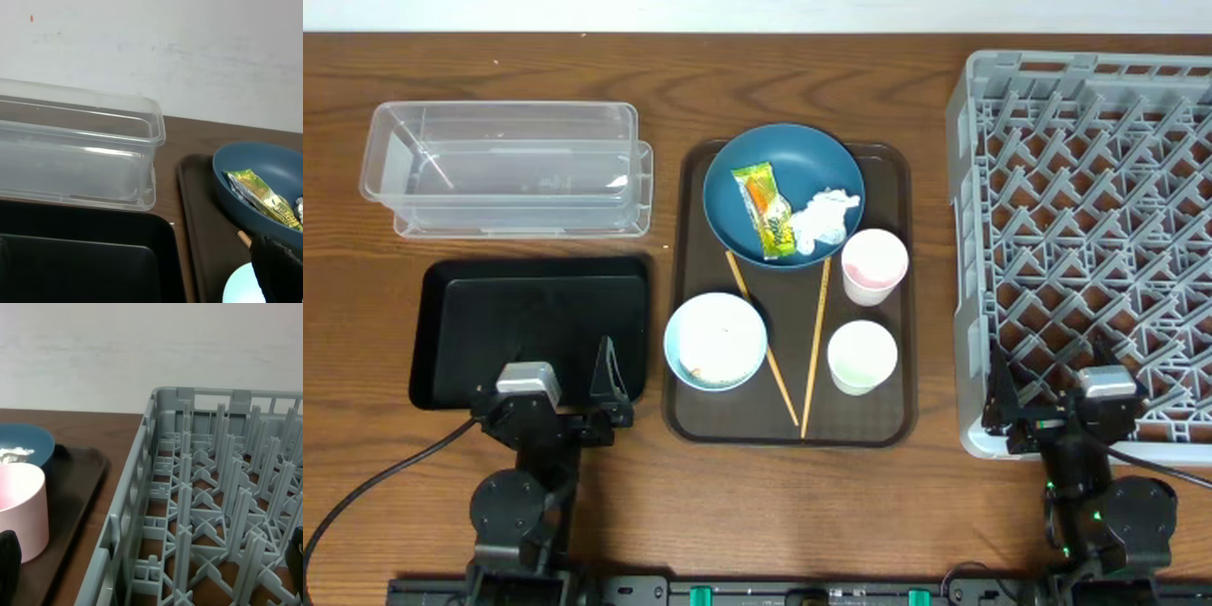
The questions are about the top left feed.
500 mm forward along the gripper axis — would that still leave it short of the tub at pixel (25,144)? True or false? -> false
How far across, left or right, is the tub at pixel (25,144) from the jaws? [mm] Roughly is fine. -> left: 119 mm
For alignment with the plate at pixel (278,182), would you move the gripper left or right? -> right
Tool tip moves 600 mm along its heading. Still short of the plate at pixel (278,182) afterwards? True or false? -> false
